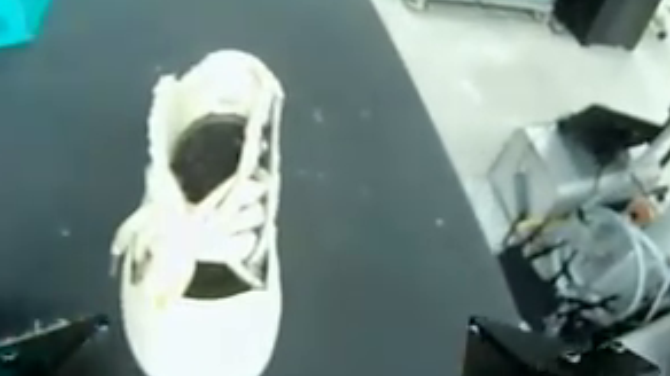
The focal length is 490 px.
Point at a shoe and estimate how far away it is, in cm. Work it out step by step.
Pixel: (203, 248)
Endpoints: (120, 224), (276, 226)
Span in the image = √((276 − 120)² + (226 − 224)²) = 156 px
Real span ≈ 8.9 cm
Depth = focal length × real span ÷ span in the image = 490 × 8.9 ÷ 156 = 28.0 cm
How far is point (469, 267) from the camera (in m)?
0.344
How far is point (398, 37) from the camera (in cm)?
178.4
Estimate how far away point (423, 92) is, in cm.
158.1
